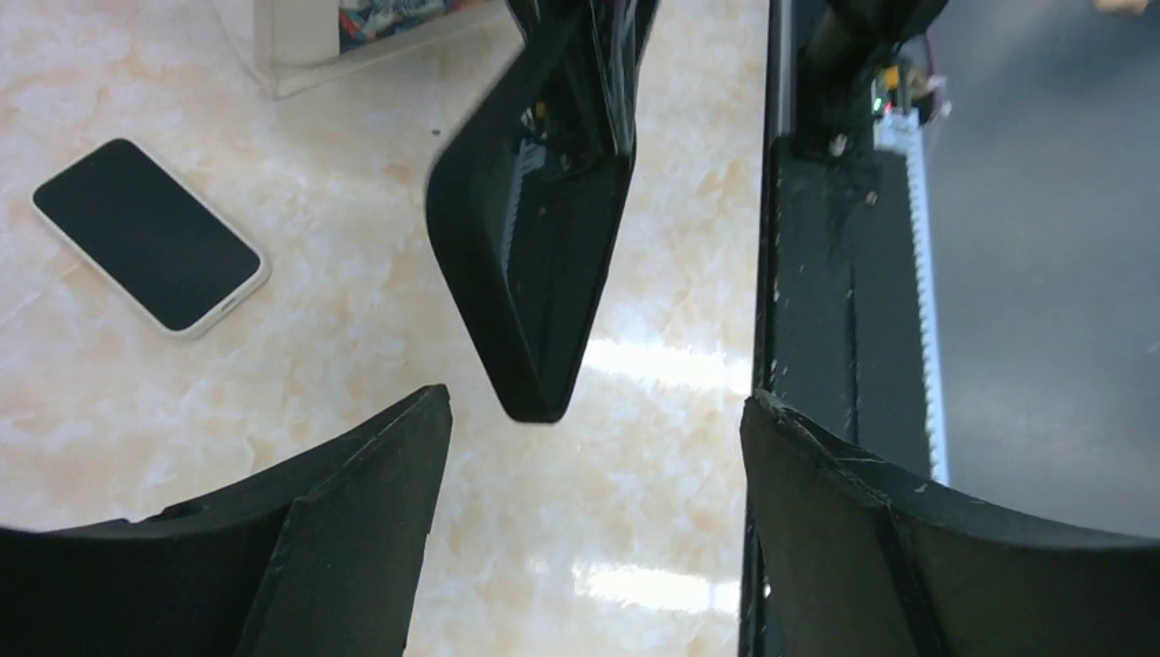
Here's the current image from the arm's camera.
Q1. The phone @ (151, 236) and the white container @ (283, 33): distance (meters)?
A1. 0.161 metres

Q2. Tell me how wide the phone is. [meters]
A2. 0.075 metres

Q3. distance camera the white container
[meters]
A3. 0.397 metres

